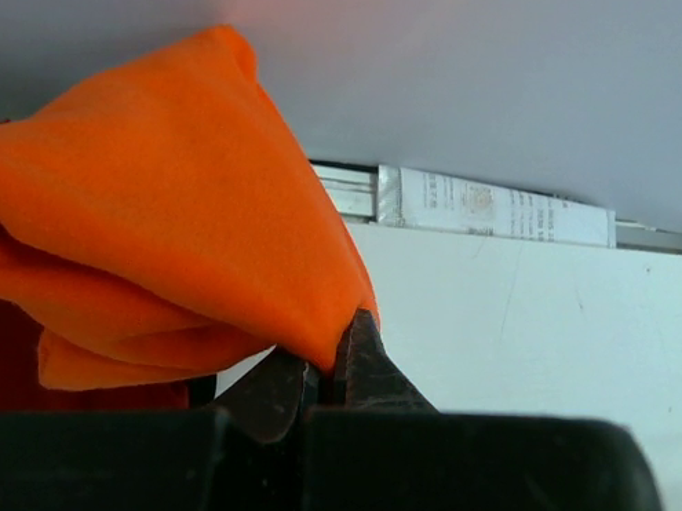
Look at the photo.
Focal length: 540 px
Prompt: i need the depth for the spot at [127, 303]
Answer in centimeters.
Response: 12.7

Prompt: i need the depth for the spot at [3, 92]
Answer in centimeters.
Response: 31.1

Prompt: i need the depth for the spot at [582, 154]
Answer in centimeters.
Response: 45.6

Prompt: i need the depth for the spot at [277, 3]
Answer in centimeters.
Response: 24.9

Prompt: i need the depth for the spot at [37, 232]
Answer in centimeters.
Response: 11.4

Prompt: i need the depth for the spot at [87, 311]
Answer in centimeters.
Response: 12.5

